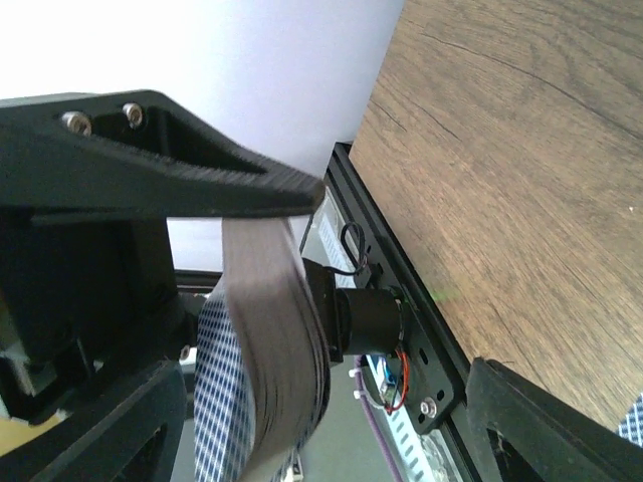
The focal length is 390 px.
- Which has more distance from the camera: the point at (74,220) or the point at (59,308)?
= point at (59,308)
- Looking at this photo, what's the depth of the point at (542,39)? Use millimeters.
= 258
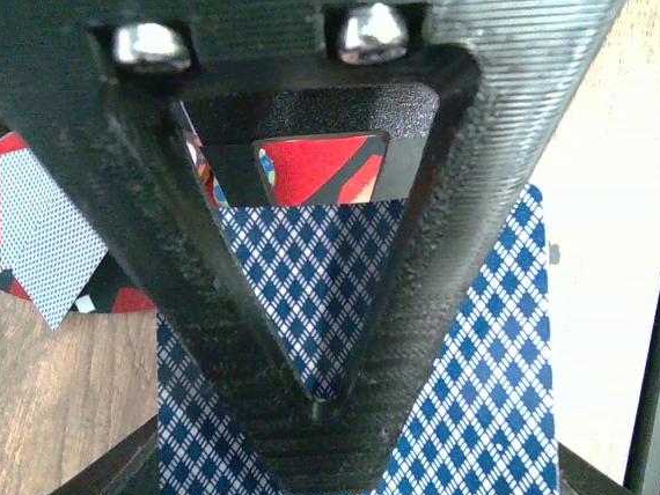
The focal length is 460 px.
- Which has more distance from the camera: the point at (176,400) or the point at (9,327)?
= point at (9,327)
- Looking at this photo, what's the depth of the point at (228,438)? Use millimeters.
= 68
